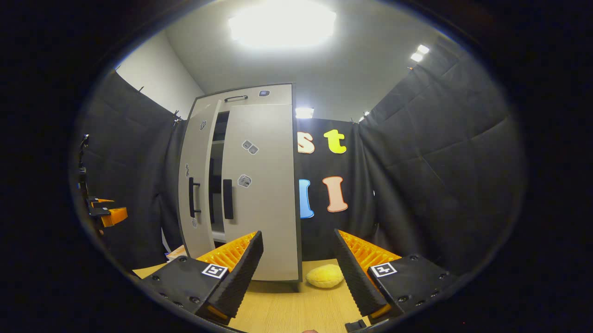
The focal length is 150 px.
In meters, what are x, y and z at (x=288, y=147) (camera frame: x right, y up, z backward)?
(-0.020, 0.064, -0.362)

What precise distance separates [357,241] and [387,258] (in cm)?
3.1

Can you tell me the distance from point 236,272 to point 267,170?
294 millimetres

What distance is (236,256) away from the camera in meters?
0.077

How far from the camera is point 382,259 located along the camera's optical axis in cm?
6.3

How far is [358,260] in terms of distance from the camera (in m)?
0.069

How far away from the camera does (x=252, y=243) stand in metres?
0.098

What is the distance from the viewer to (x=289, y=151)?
0.360 m

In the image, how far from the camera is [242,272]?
0.208ft

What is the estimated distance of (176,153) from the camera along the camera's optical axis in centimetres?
47.2

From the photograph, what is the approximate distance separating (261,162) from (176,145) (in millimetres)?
454

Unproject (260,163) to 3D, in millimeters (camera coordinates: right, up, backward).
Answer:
(-87, 19, -344)

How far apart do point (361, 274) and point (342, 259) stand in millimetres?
34

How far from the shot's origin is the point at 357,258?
0.072 metres

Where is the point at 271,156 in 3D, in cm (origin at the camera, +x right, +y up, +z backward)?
(-6.1, 3.7, -35.1)

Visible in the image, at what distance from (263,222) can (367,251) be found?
0.910 ft

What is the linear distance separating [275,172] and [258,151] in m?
0.073

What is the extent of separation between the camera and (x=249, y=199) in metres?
0.322
